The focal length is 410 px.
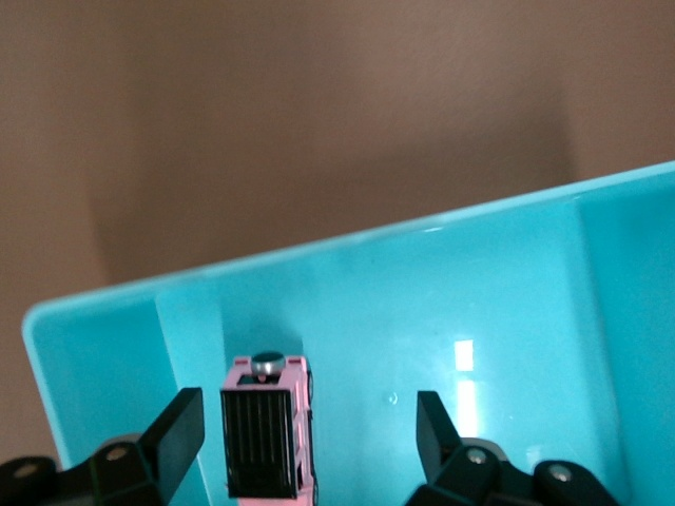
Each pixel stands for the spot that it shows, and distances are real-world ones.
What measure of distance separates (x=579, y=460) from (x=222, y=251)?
287mm

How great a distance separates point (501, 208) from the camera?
6.80 inches

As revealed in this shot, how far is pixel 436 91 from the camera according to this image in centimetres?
26.5

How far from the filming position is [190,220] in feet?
0.935

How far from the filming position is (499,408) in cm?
28.0

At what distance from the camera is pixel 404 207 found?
0.273 metres

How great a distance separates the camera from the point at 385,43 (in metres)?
0.264

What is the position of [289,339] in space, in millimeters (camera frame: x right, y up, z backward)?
(-35, -60, -286)

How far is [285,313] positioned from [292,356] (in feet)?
0.103

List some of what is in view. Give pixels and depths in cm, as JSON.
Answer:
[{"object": "pink jeep toy", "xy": [267, 433], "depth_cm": 23.3}]

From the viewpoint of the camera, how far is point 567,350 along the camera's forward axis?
272 mm

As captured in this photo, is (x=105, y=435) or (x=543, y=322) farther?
(x=543, y=322)

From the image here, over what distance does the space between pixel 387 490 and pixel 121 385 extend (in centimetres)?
19.5

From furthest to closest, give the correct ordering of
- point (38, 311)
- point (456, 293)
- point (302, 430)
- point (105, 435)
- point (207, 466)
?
point (207, 466) → point (456, 293) → point (302, 430) → point (105, 435) → point (38, 311)

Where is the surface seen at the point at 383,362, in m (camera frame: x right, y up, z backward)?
(0.030, -0.074, -0.283)

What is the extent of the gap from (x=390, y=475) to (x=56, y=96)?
358 millimetres

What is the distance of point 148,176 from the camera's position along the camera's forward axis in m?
0.284

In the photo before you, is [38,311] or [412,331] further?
[412,331]
